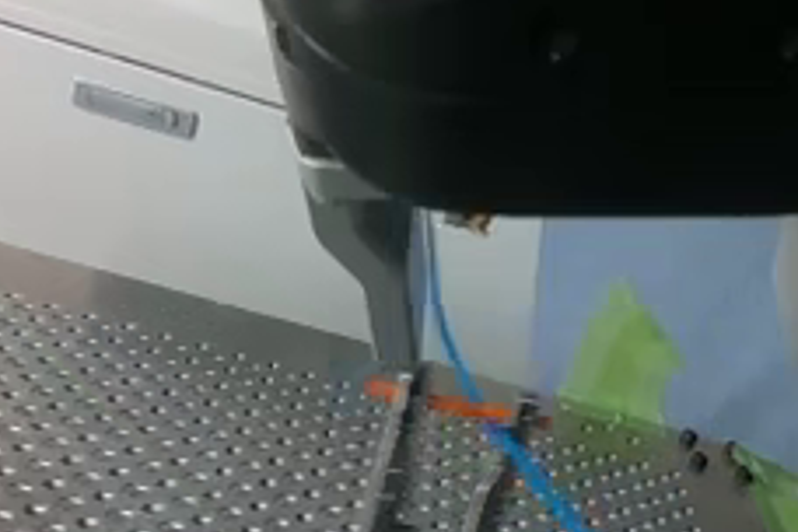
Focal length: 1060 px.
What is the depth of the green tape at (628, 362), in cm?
69.7
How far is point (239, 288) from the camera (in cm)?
111.2
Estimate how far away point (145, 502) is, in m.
0.443
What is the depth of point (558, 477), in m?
0.578
